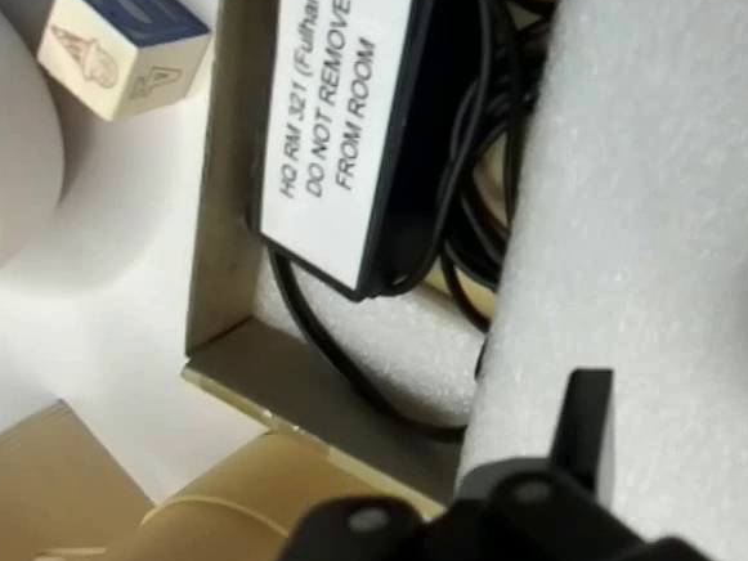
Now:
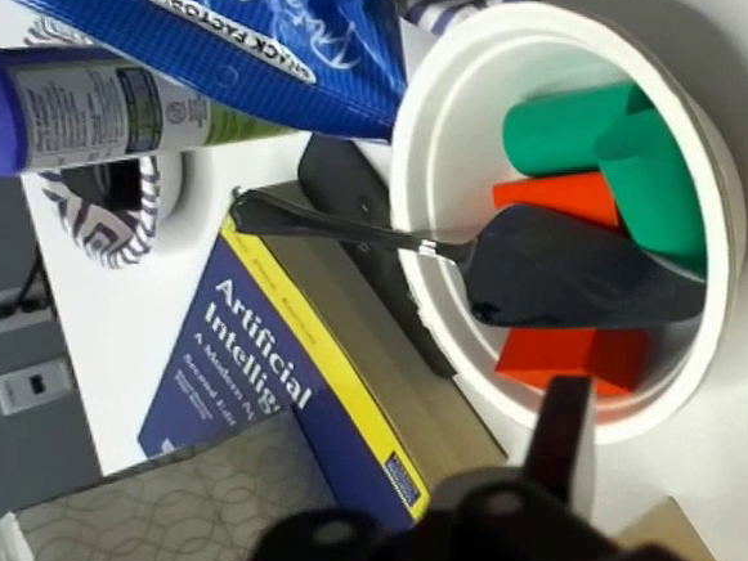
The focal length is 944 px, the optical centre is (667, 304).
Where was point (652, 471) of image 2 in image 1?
[33, 374]
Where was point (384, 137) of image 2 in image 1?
out of view
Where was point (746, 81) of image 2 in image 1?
out of view
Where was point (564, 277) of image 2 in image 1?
out of view
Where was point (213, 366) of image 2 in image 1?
out of view
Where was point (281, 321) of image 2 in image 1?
out of view
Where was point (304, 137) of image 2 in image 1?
out of view
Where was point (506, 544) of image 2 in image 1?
on the gripper
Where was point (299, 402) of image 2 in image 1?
out of view
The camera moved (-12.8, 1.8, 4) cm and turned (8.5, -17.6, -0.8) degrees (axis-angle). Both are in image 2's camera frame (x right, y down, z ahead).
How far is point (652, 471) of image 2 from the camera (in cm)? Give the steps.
In image 1: (33, 374)
Lens distortion: small
Corrected for the turn = (33, 374) rotated by (-8.5, 17.6, 0.8) degrees = (382, 493)
Disparity in x = 382 - 652 = -270 px
Pixels from centre = 382 - 667 = -285 px
Depth = (focal length · move right - pixels from centre · move ahead) / disparity = (944 · (-12.8) - (-285) · 4) / (-270) = (-12083.2 - (-1140)) / (-270) = -10943.2 / (-270) = 40.5 cm
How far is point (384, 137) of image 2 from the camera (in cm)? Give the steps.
In image 1: out of view, so can't triangulate
Depth ≈ 36.7 cm
